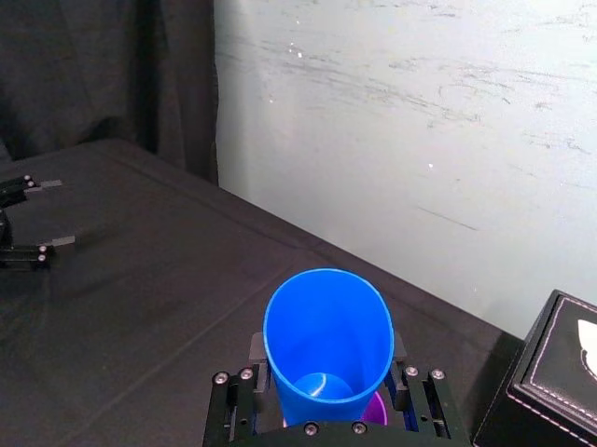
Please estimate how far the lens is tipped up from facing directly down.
approx. 56 deg
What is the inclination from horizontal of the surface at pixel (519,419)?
approx. 89 deg
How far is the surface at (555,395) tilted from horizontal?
approx. 2 deg
